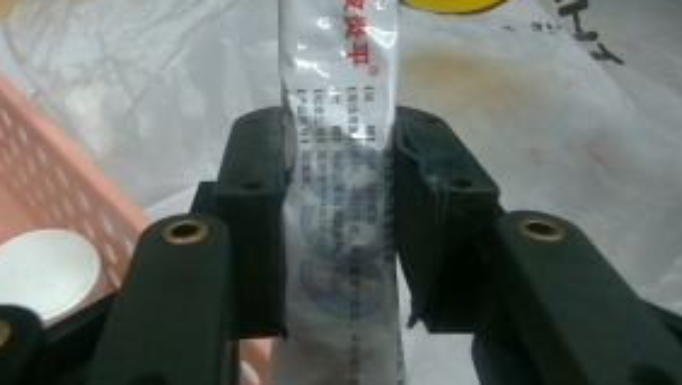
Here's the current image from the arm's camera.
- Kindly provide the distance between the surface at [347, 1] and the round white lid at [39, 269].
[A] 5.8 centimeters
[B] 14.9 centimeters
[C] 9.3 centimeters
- B
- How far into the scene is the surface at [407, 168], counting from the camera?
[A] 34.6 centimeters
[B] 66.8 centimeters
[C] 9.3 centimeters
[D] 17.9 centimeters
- C
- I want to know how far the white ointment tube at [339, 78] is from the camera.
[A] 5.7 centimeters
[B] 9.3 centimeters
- B
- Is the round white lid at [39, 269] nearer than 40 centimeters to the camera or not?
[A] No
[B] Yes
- B
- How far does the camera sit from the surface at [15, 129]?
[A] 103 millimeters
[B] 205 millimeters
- B
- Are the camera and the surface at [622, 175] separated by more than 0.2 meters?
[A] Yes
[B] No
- A
